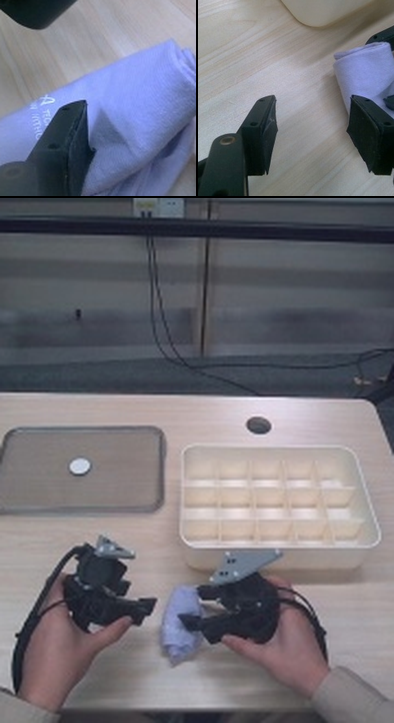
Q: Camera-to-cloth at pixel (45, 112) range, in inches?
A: 4.0 inches.
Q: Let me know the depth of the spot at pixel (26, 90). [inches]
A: 6.3 inches.
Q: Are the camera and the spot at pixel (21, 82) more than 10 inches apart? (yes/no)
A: No.
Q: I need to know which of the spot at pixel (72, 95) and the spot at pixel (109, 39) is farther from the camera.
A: The spot at pixel (109, 39).
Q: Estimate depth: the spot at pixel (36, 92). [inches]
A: 6.2 inches.
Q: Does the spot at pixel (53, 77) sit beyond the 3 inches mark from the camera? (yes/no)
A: Yes.
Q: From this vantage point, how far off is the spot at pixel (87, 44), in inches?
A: 6.7 inches.
